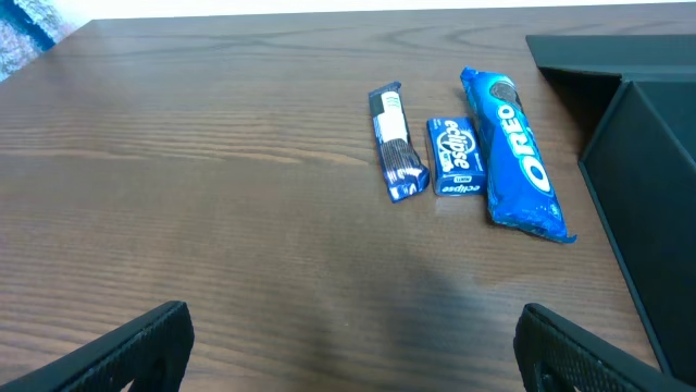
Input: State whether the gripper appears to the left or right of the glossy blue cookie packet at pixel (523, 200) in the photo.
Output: left
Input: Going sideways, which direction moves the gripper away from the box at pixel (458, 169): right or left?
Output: left
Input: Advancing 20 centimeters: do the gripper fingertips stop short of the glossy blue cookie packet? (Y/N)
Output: N
